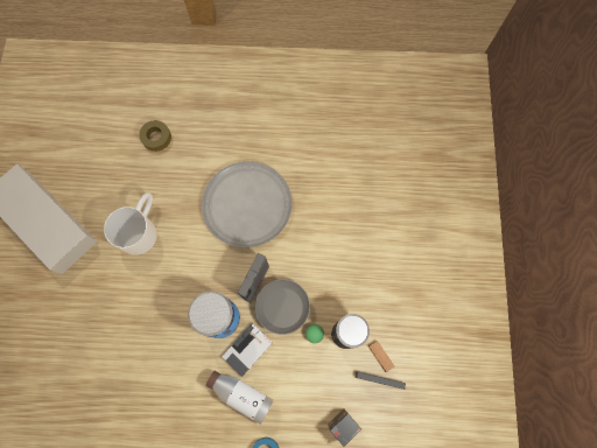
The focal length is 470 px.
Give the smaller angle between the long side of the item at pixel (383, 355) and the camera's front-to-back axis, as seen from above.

Approximately 32 deg

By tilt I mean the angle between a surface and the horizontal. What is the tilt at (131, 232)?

Approximately 0 deg

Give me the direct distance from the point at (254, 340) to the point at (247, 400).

Approximately 11 cm

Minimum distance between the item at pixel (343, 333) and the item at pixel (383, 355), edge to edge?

Approximately 2 cm

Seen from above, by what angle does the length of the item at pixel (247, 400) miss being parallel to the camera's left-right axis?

Approximately 29 deg

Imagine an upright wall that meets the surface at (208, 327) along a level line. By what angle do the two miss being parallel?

Approximately 88 deg

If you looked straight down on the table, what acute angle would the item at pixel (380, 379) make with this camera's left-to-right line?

Approximately 13 deg

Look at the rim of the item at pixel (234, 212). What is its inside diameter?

Approximately 18 cm

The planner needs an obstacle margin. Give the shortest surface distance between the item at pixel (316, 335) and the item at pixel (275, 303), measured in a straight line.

Approximately 1 cm

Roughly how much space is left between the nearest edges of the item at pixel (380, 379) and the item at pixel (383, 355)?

Approximately 1 cm

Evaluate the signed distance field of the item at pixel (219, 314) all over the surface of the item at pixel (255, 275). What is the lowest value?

Approximately 2 cm

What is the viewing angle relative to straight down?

Approximately 16 deg

